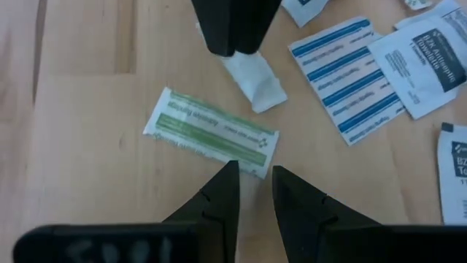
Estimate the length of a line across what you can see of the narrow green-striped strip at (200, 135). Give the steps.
Actual size: about 5.4 cm
Opposite edges: (157, 119), (265, 160)
Size in the image = sqrt((265 - 157)^2 + (160 - 119)^2) = 116 px
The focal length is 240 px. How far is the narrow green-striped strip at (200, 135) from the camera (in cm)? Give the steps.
Distance from the camera = focal length * actual size / size in the image = 240 * 5.4 / 116 = 11.2 cm
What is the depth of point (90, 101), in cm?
10.9
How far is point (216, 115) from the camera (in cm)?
11.5
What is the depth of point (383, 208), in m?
0.12
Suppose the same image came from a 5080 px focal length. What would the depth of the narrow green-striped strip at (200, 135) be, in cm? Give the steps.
Distance from the camera = focal length * actual size / size in the image = 5080 * 5.4 / 116 = 236.5 cm
